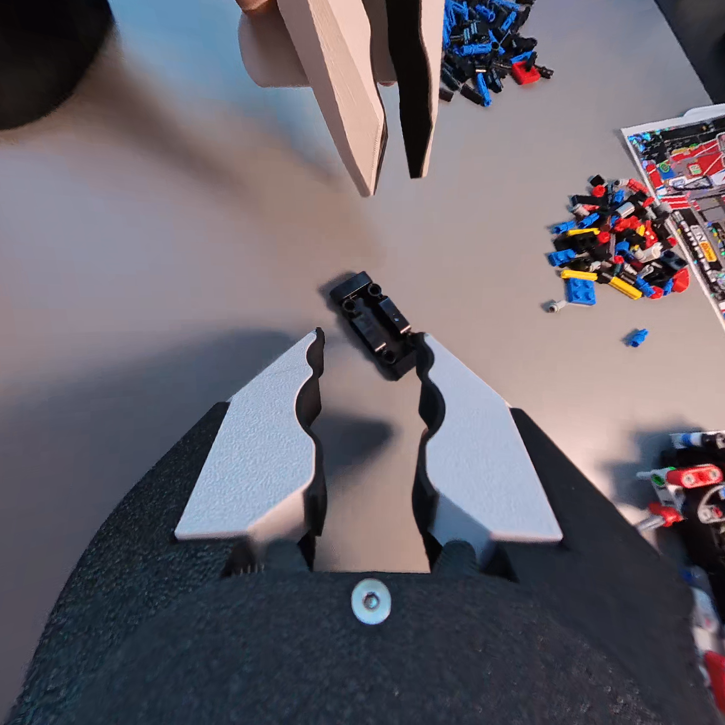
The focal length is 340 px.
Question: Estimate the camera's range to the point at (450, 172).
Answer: approximately 21.2 centimeters

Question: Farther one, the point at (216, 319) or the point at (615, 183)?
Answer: the point at (615, 183)

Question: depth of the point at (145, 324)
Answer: approximately 15.8 centimeters

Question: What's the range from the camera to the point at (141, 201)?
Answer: approximately 17.3 centimeters

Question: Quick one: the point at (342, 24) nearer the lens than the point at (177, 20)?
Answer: yep

